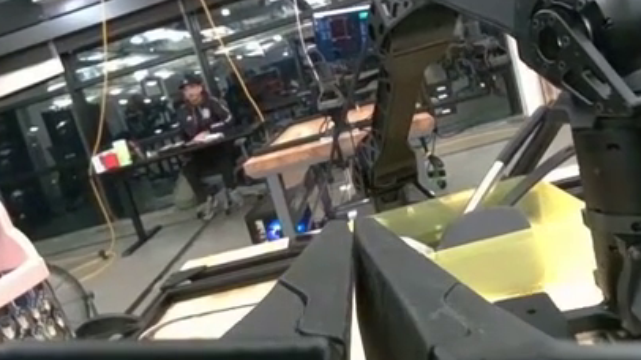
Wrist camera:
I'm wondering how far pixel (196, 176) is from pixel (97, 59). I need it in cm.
136.1 cm
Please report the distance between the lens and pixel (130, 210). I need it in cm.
425.2 cm
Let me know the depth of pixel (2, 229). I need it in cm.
37.2 cm
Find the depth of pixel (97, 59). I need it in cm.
425.0 cm
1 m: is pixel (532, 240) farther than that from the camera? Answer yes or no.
no
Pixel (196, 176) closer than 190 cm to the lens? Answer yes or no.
no
